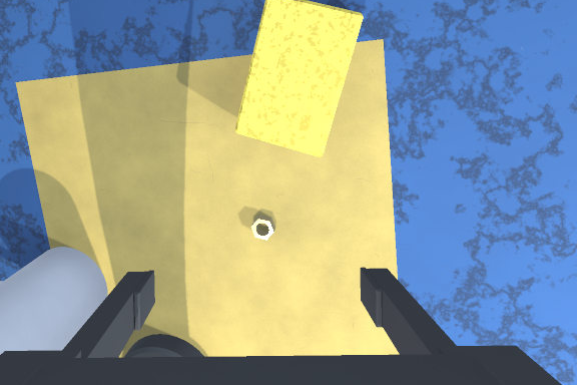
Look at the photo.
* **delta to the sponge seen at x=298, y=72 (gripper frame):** 28 mm right, 90 mm up and 129 mm forward
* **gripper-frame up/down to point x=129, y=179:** 8 mm up
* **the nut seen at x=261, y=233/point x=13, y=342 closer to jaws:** The nut seen at x=261, y=233
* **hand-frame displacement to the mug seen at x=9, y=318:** 172 mm left, 79 mm down and 142 mm forward
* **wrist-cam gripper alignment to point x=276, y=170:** 17 mm right and 19 mm up
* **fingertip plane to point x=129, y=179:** 209 mm
